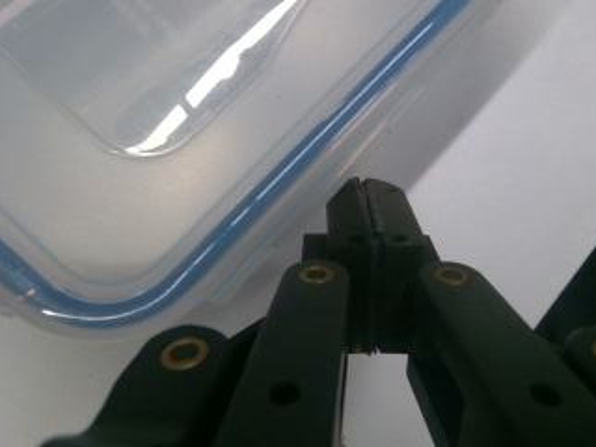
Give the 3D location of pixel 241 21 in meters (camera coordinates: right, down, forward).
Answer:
(-0.021, -0.076, 0.154)

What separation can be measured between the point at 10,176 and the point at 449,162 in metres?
0.149

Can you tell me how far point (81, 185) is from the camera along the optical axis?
138mm

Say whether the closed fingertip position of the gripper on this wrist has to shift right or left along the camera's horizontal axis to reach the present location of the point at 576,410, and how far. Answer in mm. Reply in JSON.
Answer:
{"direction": "right", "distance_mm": 20}

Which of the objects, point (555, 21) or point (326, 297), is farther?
point (555, 21)

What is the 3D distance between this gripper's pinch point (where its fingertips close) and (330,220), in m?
0.011

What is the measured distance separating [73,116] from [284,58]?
0.075 m

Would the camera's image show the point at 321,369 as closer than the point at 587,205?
Yes

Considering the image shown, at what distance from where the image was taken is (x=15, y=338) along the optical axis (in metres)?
0.128

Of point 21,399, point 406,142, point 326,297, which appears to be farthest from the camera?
point 406,142

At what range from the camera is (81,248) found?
13.4 centimetres

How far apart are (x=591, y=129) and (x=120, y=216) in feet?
0.614

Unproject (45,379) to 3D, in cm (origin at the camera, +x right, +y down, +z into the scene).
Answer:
(-7.5, 4.6, 12.6)

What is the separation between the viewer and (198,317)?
0.124 meters

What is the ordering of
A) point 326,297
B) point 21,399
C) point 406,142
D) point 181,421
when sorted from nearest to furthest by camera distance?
point 181,421 < point 326,297 < point 21,399 < point 406,142

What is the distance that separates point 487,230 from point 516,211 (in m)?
0.015

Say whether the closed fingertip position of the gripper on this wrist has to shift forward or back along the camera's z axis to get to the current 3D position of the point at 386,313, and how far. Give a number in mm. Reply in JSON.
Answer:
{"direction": "back", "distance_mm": 20}

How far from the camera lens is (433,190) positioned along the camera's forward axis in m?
0.148

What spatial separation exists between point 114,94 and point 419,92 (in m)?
0.110

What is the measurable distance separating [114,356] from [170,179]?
0.190ft

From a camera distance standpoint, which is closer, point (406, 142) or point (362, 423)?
point (362, 423)

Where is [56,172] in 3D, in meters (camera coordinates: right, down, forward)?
(-0.078, -0.017, 0.138)

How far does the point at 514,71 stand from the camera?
0.161 meters

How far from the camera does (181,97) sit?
0.146 meters

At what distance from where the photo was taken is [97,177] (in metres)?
0.139

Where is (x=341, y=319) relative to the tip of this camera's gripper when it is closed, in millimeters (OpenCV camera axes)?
(-7, 20, -40)

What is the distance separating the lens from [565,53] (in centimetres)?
16.5
